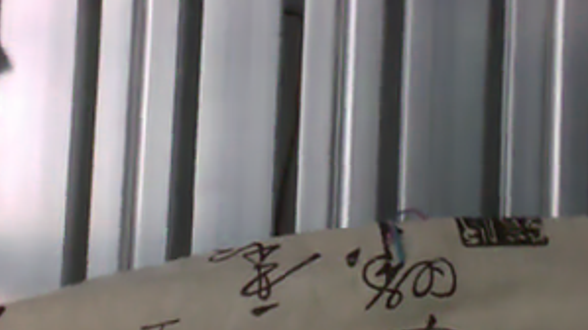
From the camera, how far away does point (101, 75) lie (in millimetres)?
345

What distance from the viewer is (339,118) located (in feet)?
1.125

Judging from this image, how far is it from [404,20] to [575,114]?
75mm

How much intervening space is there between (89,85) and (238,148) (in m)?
0.064

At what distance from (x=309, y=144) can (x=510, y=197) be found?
79mm

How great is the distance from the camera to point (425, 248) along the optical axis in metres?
0.326

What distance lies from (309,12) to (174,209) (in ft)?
0.305

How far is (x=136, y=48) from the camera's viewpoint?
34.6 cm

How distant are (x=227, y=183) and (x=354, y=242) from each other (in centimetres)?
5.5

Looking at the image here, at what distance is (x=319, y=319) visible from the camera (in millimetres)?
326

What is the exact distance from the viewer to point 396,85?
1.128 feet

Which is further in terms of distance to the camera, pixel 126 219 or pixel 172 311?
pixel 126 219

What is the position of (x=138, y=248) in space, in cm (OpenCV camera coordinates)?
(-6.0, 3.2, 34.0)

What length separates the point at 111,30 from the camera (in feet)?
1.137

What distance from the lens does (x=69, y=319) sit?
12.41 inches

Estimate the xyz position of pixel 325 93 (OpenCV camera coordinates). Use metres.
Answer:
(0.012, -0.028, 0.343)

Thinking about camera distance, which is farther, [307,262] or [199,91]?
[199,91]

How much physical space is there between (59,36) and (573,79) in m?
0.199

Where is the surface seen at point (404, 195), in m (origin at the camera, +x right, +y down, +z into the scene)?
(0.042, 0.012, 0.341)

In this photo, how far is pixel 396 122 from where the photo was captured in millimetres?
343

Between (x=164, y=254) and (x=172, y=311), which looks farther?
(x=164, y=254)
